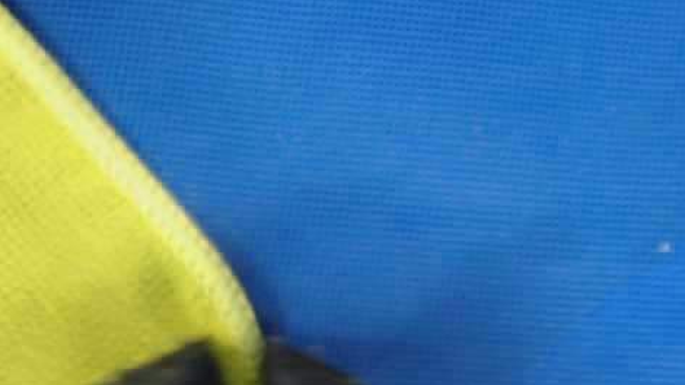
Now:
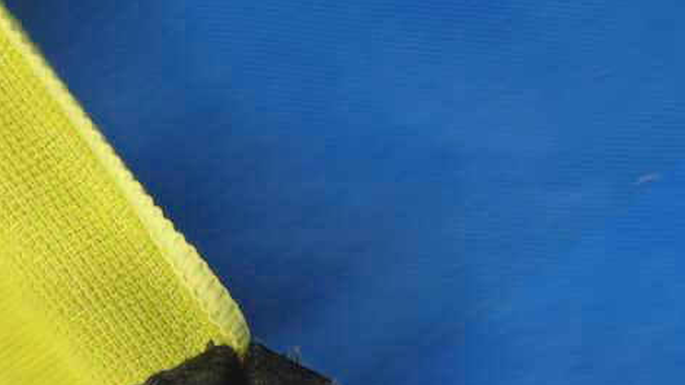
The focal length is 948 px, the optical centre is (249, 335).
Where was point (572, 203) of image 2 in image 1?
[568, 289]
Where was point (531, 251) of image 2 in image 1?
[515, 351]
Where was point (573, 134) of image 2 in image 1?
[571, 201]
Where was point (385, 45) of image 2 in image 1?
[333, 85]
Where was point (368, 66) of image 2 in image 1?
[310, 111]
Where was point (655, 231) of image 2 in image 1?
[672, 325]
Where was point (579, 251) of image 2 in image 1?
[576, 351]
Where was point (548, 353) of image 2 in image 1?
out of view
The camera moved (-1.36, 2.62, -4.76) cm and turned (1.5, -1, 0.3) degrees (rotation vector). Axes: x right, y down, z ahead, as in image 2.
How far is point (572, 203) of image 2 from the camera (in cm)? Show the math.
Same point in image 1: (568, 289)
Lens distortion: small
Corrected for the turn = (568, 289) rotated by (-1.5, 1, -0.3) degrees = (586, 312)
Shift in y = 312 - 203 = 109 px
Pixels from centre = 312 - 335 = -23 px
Depth = (focal length * move down - pixels from centre * move ahead) / shift = (948 * 2.62 - (-23) * (-4.76)) / 109 = (2483.76 - 109.48) / 109 = 2374.28 / 109 = 21.8 cm
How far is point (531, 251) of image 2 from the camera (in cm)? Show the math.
Same point in image 1: (515, 351)
Lens distortion: small
Corrected for the turn = (515, 351) rotated by (-1.5, 1, -0.3) degrees = (533, 375)
Shift in y = 375 - 251 = 124 px
Pixels from centre = 375 - 335 = 40 px
Depth = (focal length * move down - pixels from centre * move ahead) / shift = (948 * 2.62 - 40 * (-4.76)) / 124 = (2483.76 - (-190.4)) / 124 = 2674.16 / 124 = 21.6 cm
